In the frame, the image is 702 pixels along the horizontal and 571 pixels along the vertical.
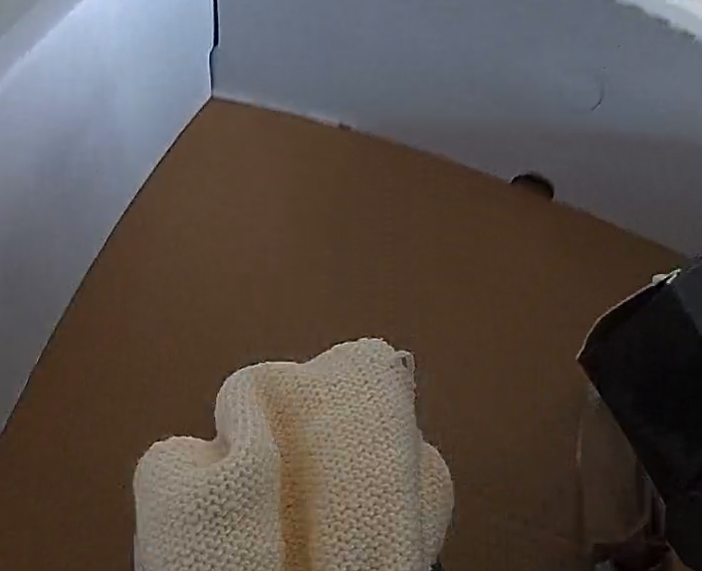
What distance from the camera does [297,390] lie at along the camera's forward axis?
0.109 meters

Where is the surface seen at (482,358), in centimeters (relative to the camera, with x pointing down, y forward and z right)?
(2.3, 19.8, 4.3)

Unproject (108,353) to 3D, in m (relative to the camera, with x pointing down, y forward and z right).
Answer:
(0.020, 0.183, -0.076)

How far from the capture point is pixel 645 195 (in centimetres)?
22.3

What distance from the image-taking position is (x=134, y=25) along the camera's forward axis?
175 mm

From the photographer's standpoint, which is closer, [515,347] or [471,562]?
[471,562]

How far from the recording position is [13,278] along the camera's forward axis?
15.8 centimetres

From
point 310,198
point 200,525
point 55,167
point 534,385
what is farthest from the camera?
point 310,198

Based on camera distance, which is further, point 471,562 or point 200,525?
point 471,562

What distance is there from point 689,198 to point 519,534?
0.145 meters

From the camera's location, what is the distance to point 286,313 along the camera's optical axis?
19.7 centimetres

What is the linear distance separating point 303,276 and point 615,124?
12.5 centimetres

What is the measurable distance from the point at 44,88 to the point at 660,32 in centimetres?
18.2

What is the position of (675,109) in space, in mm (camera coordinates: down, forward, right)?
(-65, 188, 113)

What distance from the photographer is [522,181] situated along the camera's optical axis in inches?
9.46

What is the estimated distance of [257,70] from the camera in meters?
0.233

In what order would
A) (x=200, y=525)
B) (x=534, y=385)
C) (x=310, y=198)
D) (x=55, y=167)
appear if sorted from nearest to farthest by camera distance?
(x=200, y=525) → (x=55, y=167) → (x=534, y=385) → (x=310, y=198)

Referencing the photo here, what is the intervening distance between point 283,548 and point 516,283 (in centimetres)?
15.1

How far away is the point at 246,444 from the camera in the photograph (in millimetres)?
98

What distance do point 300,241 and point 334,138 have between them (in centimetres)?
5.4

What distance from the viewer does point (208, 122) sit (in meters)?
0.240

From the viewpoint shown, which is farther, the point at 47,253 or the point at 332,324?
the point at 332,324

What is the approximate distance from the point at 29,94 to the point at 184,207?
0.082m
